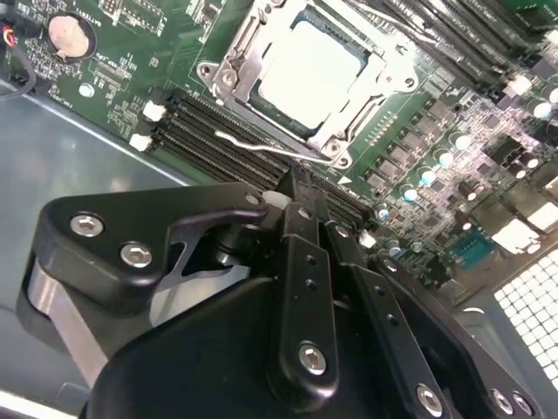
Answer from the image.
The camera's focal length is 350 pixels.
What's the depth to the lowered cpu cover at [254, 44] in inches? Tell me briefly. The lowered cpu cover at [254, 44] sits about 6.7 inches away.
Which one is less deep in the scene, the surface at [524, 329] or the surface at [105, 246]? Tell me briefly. The surface at [105, 246], it seems.
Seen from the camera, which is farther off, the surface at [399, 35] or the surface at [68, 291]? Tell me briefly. I'd go with the surface at [399, 35].
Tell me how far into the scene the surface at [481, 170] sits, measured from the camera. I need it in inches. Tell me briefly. 8.1 inches.
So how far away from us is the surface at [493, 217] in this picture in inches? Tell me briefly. 8.1 inches or so.
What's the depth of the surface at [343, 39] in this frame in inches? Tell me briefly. 6.7 inches, roughly.
